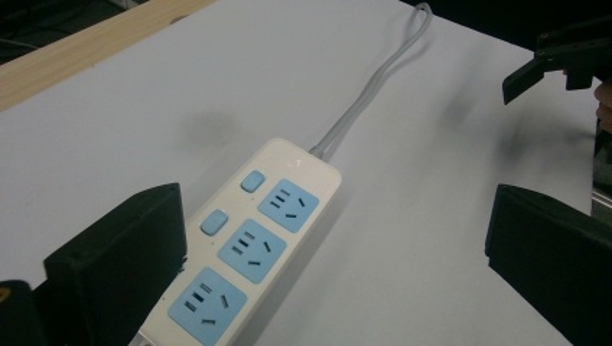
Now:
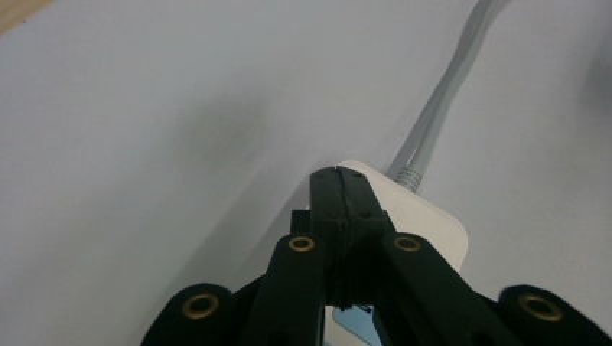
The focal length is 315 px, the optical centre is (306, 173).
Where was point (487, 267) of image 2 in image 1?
[365, 209]
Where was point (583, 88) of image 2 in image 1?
[443, 117]
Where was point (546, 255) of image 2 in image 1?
[404, 205]
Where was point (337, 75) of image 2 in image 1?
[284, 102]
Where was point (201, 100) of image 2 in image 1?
[197, 111]
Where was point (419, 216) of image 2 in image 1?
[314, 167]
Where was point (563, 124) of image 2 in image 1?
[427, 135]
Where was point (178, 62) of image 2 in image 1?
[185, 90]
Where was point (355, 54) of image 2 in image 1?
[297, 91]
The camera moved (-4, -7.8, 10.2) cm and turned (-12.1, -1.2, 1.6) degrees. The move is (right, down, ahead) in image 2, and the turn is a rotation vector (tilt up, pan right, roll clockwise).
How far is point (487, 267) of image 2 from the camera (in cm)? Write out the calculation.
Same point in image 1: (365, 209)
Lens distortion: small
Without the rotation = (365, 209) rotated by (12.1, 1.2, -1.6) degrees = (372, 140)
Disparity in y = 140 - 267 = -127 px
Pixels from centre = 140 - 173 = -33 px
Depth = (focal length * move down - pixels from centre * move ahead) / disparity = (315 * (-7.8) - (-33) * 10.2) / (-127) = (-2457 - (-336.6)) / (-127) = -2120.4 / (-127) = 16.7 cm
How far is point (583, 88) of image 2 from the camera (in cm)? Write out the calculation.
Same point in image 1: (443, 117)
Lens distortion: small
Without the rotation = (443, 117) rotated by (12.1, 1.2, -1.6) degrees = (457, 39)
Disparity in x = 457 - 583 = -126 px
Pixels from centre = 457 - 306 = 151 px
Depth = (focal length * move right - pixels from centre * move ahead) / disparity = (315 * (-4) - 151 * 10.2) / (-126) = (-1260 - 1540.2) / (-126) = -2800.2 / (-126) = 22.2 cm
